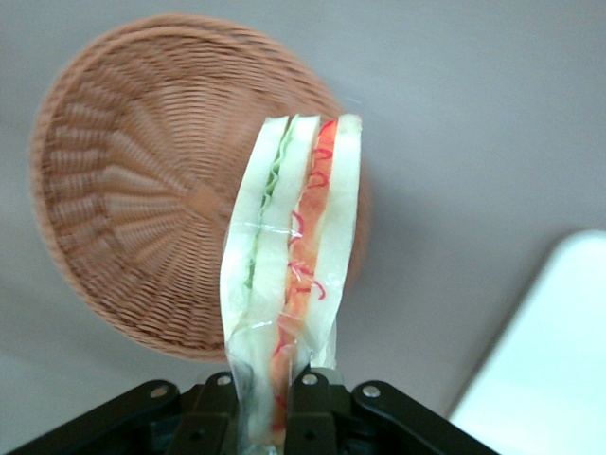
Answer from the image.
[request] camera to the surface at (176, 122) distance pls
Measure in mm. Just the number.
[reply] 333
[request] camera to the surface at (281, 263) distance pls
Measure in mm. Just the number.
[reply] 133
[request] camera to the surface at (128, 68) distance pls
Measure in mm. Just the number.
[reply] 299
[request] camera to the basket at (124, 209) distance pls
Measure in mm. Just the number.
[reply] 360
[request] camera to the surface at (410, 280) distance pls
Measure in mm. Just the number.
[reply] 360
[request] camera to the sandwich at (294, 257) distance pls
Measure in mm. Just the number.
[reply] 134
